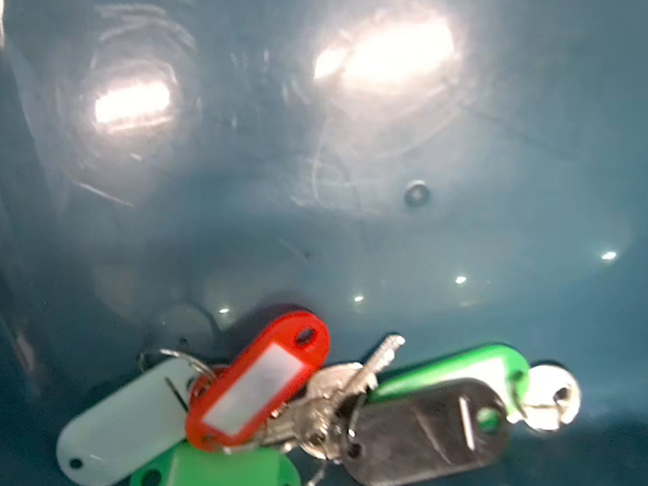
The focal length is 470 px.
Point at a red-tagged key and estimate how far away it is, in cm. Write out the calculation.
Pixel: (284, 355)
Endpoints: (191, 443), (323, 324)
Apparent size = sqrt((323 - 191)**2 + (443 - 324)**2) = 178 px
Actual size ~ 5.1 cm
Distance = focal length * actual size / apparent size = 470 * 5.1 / 178 = 13.5 cm
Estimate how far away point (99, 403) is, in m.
0.142
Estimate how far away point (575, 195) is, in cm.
13.4
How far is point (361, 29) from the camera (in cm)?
13.1
